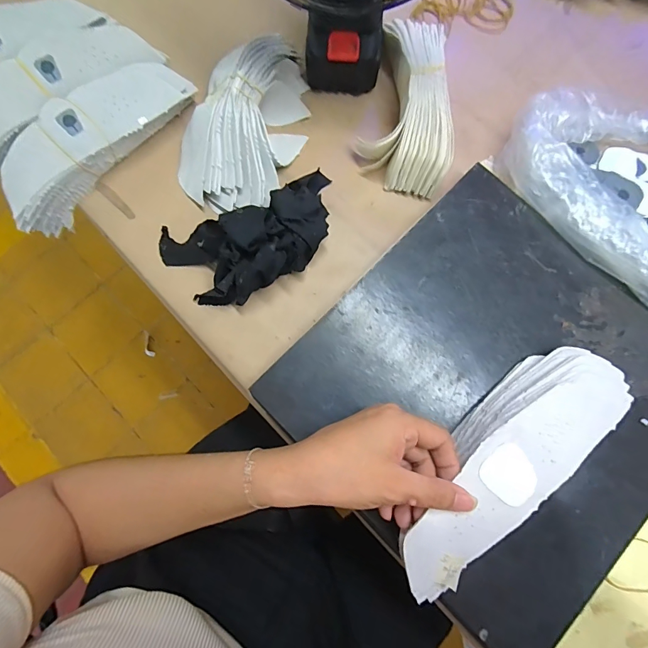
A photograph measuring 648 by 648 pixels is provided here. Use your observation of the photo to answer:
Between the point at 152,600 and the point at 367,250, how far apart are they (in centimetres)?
32.8

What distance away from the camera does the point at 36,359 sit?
110.1 centimetres

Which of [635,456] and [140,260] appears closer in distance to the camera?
[635,456]

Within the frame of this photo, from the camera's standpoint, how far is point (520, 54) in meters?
0.42

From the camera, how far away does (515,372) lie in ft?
1.04

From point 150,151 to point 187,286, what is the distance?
0.16 metres

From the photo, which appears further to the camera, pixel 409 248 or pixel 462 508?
pixel 409 248

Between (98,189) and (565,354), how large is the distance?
45.6 centimetres

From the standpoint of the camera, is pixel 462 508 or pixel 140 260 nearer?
pixel 462 508

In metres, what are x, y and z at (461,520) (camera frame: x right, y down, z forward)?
(0.093, 0.133, 0.258)

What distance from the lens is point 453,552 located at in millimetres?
260

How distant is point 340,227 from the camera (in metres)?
0.38

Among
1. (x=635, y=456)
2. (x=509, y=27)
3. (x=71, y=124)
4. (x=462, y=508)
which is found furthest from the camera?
(x=509, y=27)

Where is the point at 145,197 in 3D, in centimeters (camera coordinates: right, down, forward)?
(-18.0, -12.8, 38.5)

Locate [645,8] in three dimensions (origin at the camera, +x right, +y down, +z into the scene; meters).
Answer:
(0.375, -0.368, 0.439)

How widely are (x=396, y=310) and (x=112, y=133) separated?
308mm

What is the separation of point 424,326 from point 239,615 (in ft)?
1.00

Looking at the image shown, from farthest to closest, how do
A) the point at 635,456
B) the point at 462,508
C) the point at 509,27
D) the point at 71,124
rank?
the point at 509,27 → the point at 71,124 → the point at 635,456 → the point at 462,508

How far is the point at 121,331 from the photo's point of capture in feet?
3.67

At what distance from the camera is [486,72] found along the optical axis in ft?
1.37

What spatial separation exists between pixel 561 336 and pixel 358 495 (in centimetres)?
22.7

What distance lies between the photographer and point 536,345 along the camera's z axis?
1.074 ft

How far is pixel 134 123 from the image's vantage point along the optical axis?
0.36 meters
